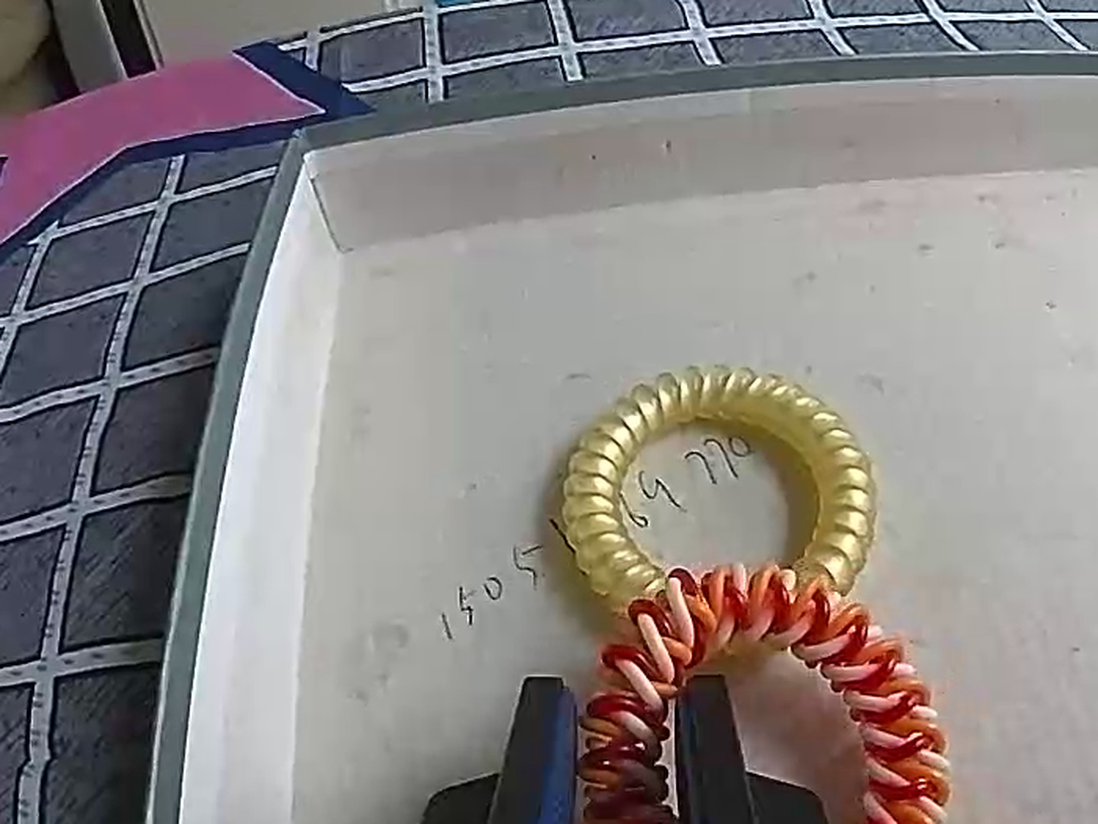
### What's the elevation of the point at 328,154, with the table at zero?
It's 29 mm up.

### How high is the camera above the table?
The camera is at 140 mm.

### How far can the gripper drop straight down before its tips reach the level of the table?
The drop is 17 mm.

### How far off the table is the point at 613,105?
It's 29 mm up.

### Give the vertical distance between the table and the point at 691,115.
It's 25 mm up.

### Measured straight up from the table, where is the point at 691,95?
Its height is 30 mm.

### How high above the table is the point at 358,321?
It's 0 mm up.

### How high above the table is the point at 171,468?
Its height is 0 mm.

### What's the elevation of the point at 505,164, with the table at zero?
Its height is 19 mm.

